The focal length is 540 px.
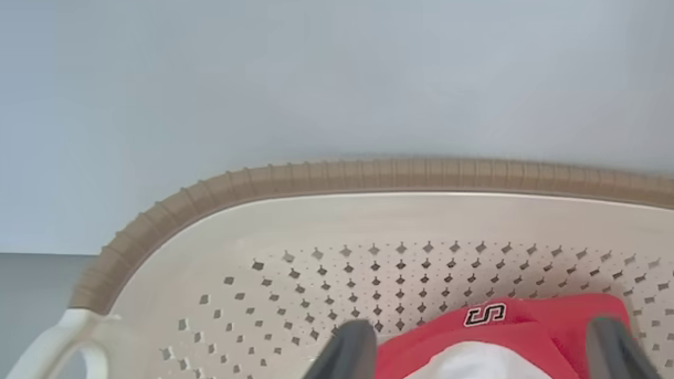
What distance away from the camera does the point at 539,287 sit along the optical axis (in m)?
0.245

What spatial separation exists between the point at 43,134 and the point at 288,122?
0.085 meters

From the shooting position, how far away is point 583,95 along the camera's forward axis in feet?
0.547

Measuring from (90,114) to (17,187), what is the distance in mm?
71

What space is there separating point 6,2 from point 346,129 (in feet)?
0.315

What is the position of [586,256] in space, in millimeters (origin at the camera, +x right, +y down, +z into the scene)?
(109, 29, 219)

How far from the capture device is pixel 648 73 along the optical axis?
0.505ft

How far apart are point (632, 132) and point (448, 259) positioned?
0.324 ft

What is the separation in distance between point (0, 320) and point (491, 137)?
28.3 centimetres

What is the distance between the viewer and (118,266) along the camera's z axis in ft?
0.675

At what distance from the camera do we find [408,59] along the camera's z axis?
0.539 ft

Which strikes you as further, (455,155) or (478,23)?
(455,155)

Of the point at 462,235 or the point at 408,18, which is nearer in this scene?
the point at 408,18

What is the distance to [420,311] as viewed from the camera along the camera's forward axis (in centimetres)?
27.7

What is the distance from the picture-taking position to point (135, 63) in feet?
0.586

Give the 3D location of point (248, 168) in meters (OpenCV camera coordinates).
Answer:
(-0.032, -0.007, 0.219)

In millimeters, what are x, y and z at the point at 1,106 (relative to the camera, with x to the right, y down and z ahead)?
(-104, -25, 203)

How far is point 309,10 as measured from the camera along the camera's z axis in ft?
0.503

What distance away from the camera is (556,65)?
0.516 ft

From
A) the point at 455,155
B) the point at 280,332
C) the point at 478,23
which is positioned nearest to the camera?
the point at 478,23

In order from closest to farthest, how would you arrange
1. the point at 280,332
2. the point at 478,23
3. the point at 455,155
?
the point at 478,23 < the point at 455,155 < the point at 280,332

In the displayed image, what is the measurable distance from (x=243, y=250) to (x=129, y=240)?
43 millimetres

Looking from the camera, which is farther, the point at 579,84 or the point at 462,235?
the point at 462,235
